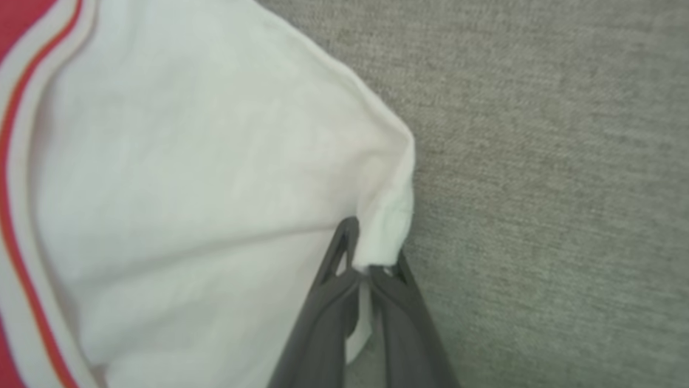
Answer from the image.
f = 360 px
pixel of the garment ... 175,174
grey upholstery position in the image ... 617,151
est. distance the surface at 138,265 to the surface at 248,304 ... 1.5 in.
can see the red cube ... 0.
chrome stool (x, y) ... Not found.
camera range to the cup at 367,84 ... Not found.
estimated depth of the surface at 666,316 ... 3.2 in.
